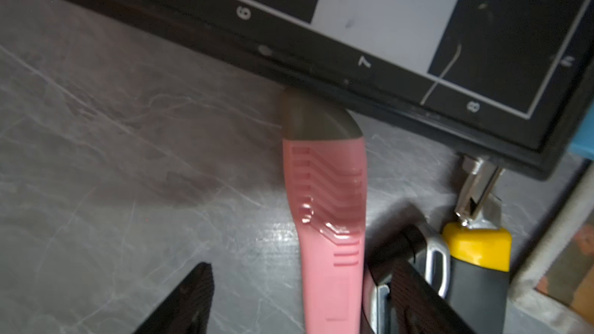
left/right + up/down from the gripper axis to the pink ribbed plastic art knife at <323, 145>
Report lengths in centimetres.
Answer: right by 0.7 and up by 3.9
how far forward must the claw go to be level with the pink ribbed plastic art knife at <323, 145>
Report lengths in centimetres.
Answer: 2.4
